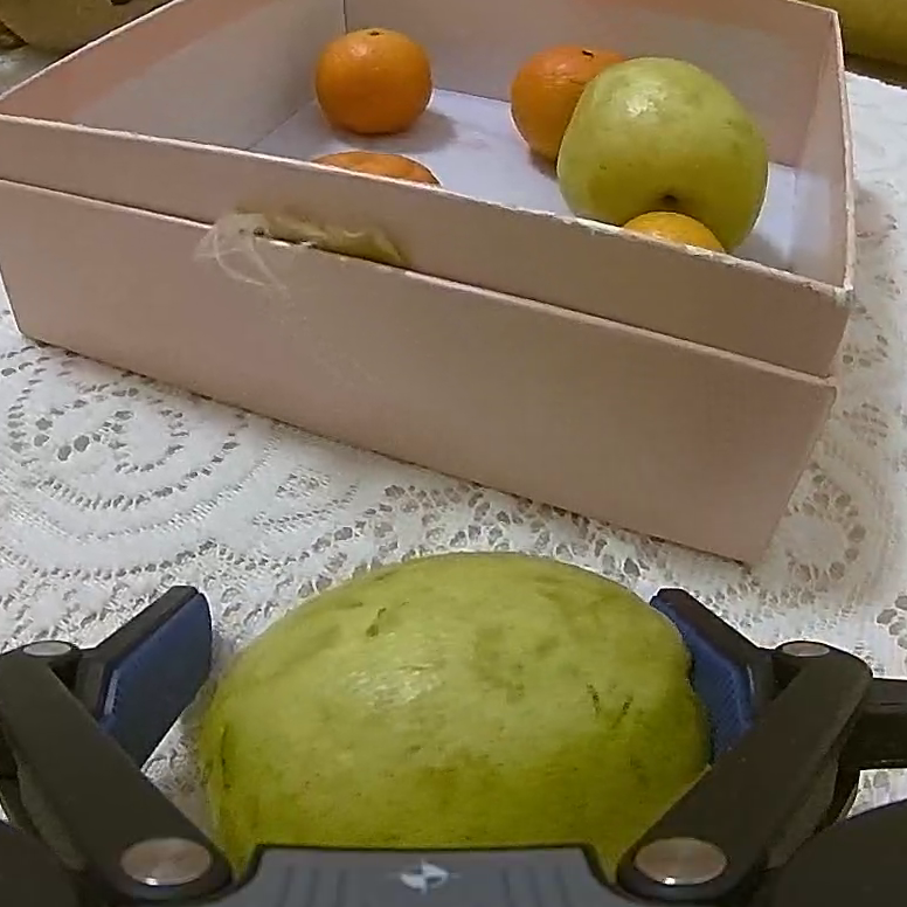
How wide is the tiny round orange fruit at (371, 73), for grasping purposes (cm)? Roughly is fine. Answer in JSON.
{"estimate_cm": 4}
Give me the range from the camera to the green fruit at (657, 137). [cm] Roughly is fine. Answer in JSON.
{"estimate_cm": 21}
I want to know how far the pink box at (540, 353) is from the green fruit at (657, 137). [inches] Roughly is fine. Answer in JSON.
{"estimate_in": 4}
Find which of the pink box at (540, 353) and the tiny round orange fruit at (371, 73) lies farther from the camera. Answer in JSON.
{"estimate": "tiny round orange fruit"}
